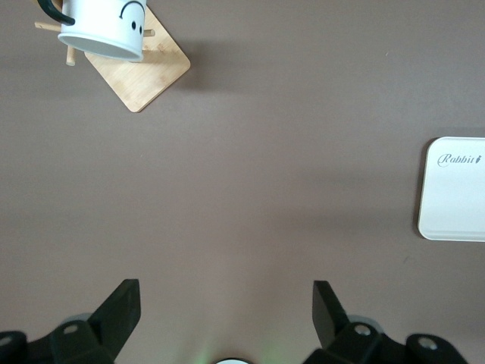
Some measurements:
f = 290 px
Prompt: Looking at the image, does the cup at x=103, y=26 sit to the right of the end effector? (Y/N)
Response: N

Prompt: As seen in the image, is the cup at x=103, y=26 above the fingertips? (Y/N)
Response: Y.

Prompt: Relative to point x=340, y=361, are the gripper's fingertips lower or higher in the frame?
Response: In the frame, the gripper's fingertips appear higher than point x=340, y=361.

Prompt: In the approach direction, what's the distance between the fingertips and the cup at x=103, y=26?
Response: Something like 17.8 centimetres.

